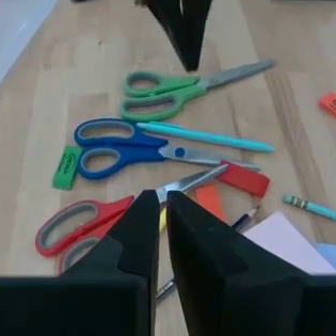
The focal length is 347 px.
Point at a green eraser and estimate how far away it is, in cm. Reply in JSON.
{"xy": [66, 169], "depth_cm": 36.3}
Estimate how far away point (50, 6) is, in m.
0.52
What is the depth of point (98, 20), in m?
0.50
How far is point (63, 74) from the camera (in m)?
0.45
